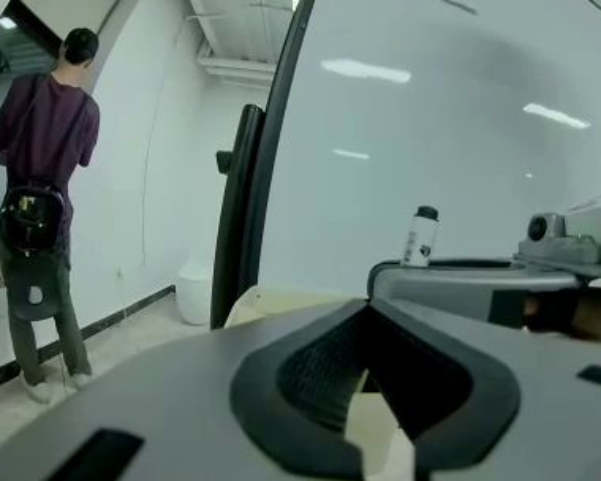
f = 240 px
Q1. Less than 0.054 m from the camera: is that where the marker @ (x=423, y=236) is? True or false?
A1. false

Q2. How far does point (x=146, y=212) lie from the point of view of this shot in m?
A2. roughly 2.53 m

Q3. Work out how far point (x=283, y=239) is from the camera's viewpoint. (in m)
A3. roughly 0.24 m

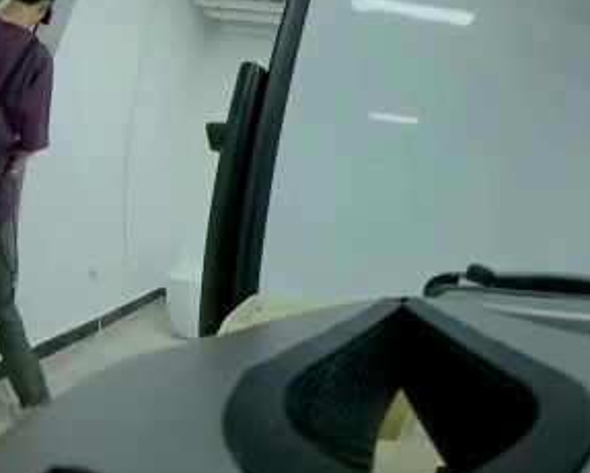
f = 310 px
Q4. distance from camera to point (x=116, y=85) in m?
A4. roughly 2.15 m

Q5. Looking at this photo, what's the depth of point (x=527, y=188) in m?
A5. roughly 0.22 m

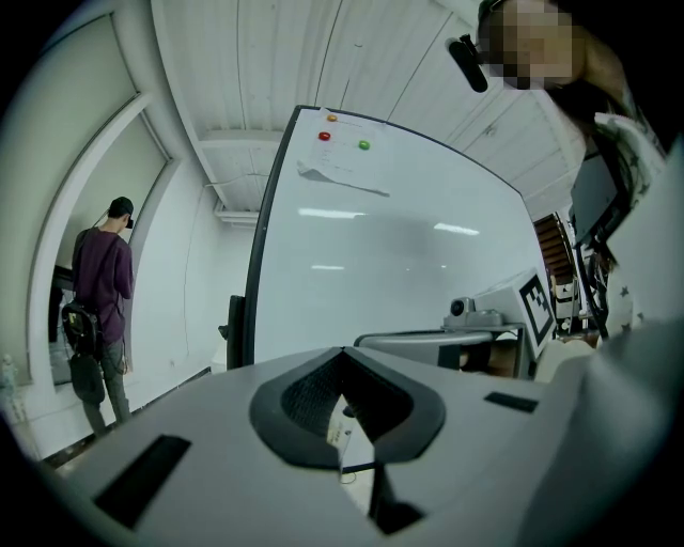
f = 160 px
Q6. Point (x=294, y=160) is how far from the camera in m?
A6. roughly 0.31 m

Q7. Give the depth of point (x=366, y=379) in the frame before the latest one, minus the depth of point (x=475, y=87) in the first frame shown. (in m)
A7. -0.10 m

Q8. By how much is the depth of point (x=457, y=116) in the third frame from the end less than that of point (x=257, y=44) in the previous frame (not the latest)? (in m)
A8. 2.86 m

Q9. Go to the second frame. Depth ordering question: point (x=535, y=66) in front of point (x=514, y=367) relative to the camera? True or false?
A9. false

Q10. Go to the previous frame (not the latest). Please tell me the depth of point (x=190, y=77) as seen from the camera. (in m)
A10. roughly 3.03 m

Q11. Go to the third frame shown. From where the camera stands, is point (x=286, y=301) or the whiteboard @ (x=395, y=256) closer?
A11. point (x=286, y=301)

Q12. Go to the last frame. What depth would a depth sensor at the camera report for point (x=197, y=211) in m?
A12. roughly 1.87 m

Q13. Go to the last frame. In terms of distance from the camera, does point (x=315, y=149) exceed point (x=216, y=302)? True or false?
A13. false

